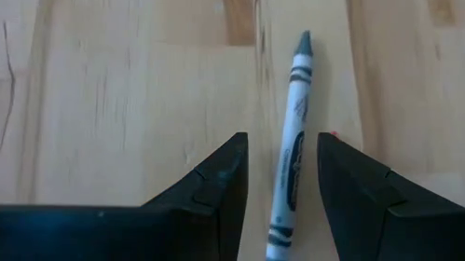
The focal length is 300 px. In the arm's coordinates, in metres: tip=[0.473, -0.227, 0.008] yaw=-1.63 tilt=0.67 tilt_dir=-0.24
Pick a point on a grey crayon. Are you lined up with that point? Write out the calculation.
Grey crayon: pixel (294, 127)
Spot straight below the gripper: (283, 150)
Error right in the picture: about 0.005 m
Error up in the picture: about 0.009 m
Picture right, in the arm's axes = (cos(yaw), sin(yaw)) = (cos(-1.63), sin(-1.63)) = (-0.059, -0.998)
Picture up, in the arm's axes = (-sin(yaw), cos(yaw)) = (0.998, -0.059)
Move = error right * picture right + error up * picture up = 0.005 * (-0.059, -0.998) + 0.009 * (0.998, -0.059) = (0.009, -0.006) m
Goal = tip + move = (0.473, -0.227) + (0.009, -0.006) = (0.482, -0.233) m
Distance to move = sqrt(0.009^2 + (-0.006)^2) = 0.011 m
Lined up (within 0.02 m)? 0.011 < 0.02, so yes
